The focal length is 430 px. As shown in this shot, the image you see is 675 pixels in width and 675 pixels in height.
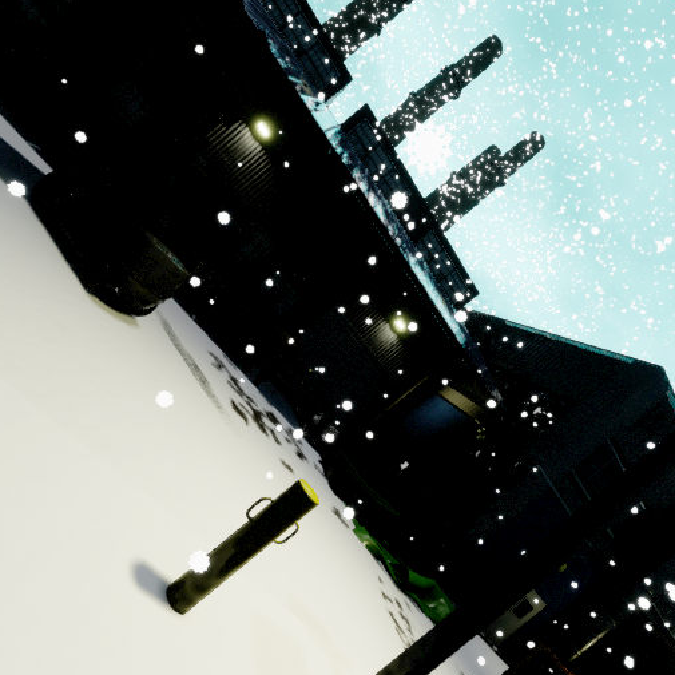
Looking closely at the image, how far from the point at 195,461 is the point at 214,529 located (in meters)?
1.02

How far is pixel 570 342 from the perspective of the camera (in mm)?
17583

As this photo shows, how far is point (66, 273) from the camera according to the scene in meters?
5.81

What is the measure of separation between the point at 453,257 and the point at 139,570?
22095mm

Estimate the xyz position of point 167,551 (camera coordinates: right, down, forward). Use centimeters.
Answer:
(-126, 159, 302)

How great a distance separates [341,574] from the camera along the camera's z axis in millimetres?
6604

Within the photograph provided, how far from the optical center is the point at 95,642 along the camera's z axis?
79.3 inches

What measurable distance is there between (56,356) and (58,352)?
3.3 inches

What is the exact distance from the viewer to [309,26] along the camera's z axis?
18.9m

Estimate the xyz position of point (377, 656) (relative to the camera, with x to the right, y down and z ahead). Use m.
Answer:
(0.53, 4.26, 5.41)

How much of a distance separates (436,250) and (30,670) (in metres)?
22.6

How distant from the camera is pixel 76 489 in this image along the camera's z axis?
8.83 ft

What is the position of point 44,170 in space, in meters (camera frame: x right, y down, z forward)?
(-6.12, -3.45, 9.02)

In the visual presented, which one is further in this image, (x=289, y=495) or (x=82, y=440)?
(x=82, y=440)

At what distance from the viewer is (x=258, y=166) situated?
16559 millimetres

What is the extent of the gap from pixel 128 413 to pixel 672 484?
1899 cm

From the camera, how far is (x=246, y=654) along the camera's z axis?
2.95 m

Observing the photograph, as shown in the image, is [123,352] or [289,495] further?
[123,352]

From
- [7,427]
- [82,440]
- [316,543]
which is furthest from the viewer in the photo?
[316,543]

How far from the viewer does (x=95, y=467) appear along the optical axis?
3031mm

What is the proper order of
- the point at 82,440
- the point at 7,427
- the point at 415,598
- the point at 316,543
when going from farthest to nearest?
the point at 415,598
the point at 316,543
the point at 82,440
the point at 7,427

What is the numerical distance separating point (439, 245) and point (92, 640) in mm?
22399

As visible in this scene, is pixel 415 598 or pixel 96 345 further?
pixel 415 598
